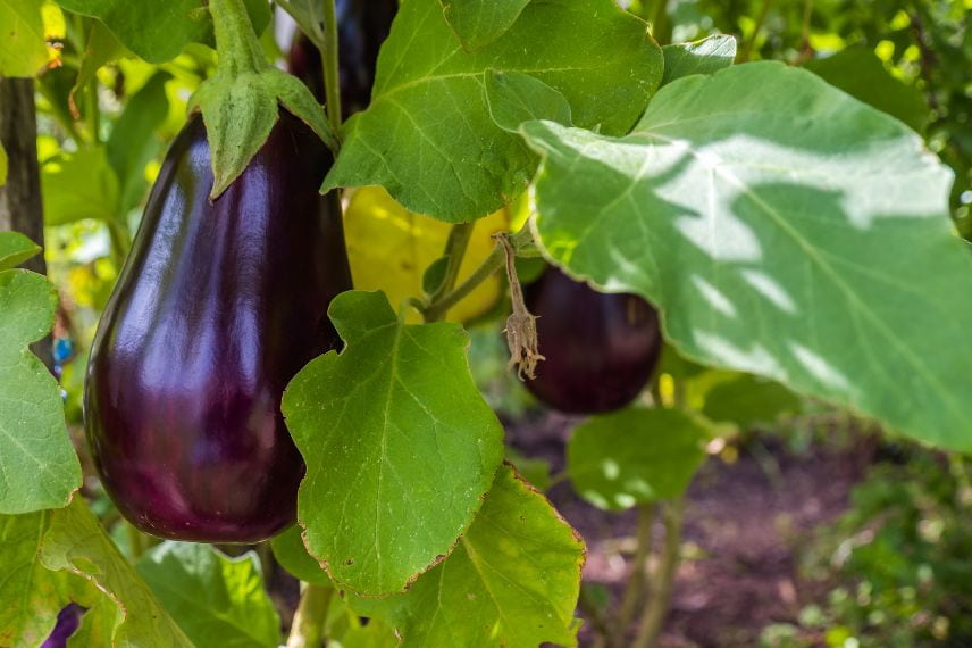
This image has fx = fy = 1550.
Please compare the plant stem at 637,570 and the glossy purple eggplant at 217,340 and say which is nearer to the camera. the glossy purple eggplant
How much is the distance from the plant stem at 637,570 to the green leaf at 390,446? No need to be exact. 596 millimeters
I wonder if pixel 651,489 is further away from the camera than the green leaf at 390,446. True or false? true
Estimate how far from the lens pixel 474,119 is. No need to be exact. 596 millimeters
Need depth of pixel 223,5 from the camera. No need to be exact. 618 millimeters
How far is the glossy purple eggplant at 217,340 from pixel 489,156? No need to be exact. 126 millimeters
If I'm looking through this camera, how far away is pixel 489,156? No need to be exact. 591 millimeters
